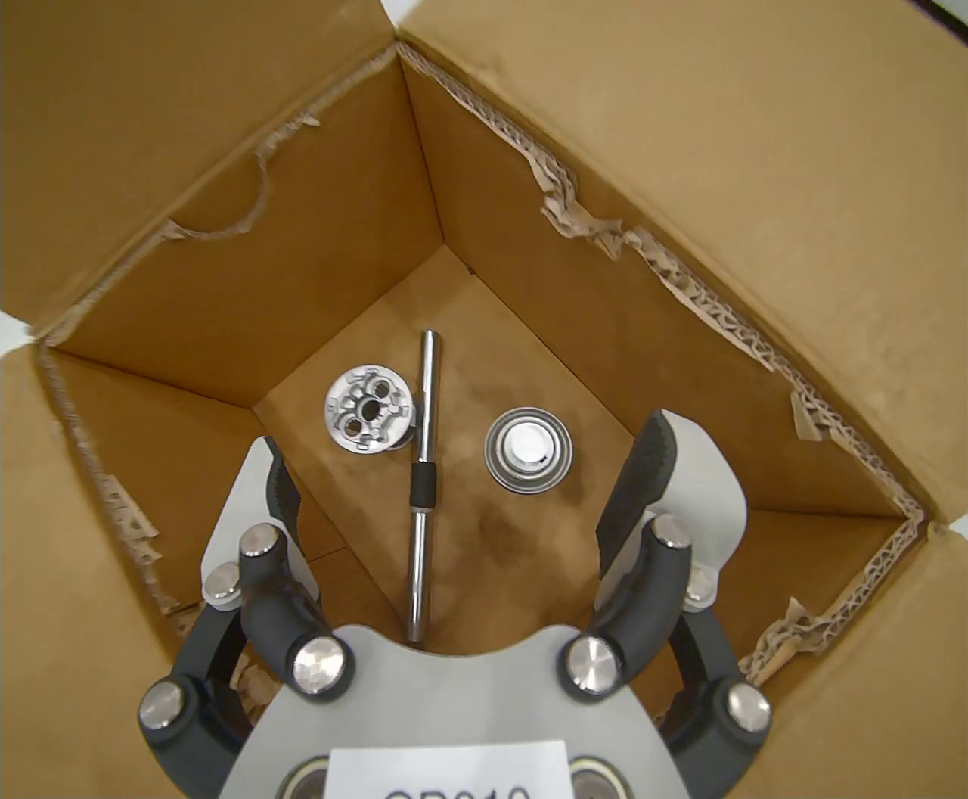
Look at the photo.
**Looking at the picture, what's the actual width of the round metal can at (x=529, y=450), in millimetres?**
Around 64 mm across.

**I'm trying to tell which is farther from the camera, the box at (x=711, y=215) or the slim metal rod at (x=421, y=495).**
The slim metal rod is the farther one.

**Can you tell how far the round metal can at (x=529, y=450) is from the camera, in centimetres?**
I'd say 26.7 cm.

